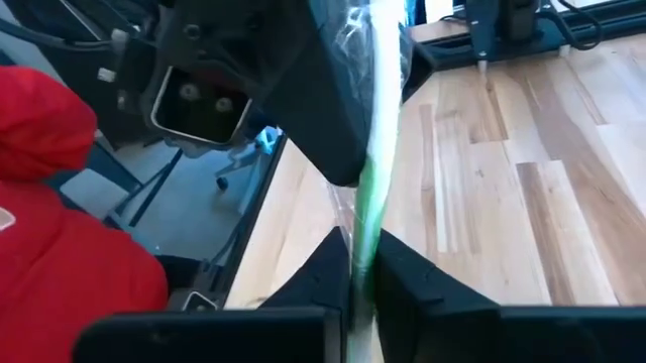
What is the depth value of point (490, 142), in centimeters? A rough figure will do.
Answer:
40
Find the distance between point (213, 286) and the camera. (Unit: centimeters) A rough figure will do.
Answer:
36
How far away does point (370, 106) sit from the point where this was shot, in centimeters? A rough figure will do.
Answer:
9
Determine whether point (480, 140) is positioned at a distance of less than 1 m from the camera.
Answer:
yes
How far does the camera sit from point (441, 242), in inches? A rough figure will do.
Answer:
13
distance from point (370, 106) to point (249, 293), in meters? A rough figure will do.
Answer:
0.32
